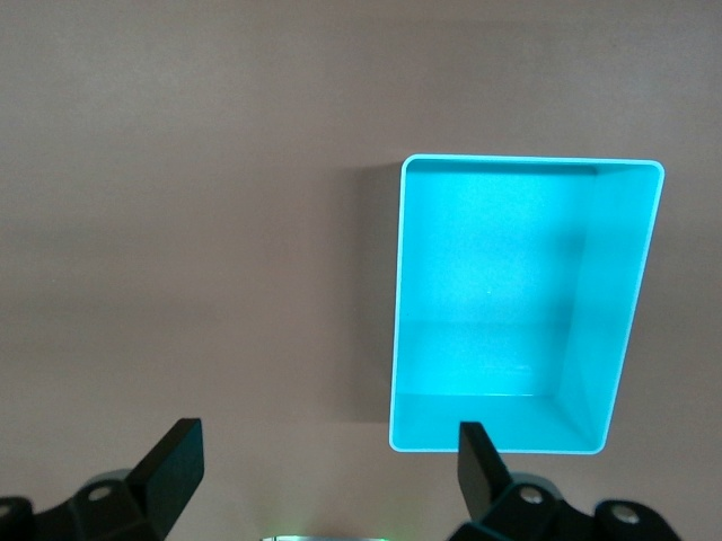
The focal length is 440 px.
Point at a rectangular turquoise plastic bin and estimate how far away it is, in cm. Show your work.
Position in the image: (522, 250)
Opposite edges: (519, 451), (532, 158)
Size in the image = sqrt((532 - 519)**2 + (451 - 158)**2) = 293 px
Actual size ~ 32.2 cm
Distance from the camera = focal length * actual size / size in the image = 440 * 32.2 / 293 = 48.4 cm
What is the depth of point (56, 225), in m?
0.510
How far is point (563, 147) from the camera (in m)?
0.481
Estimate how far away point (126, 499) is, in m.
0.106
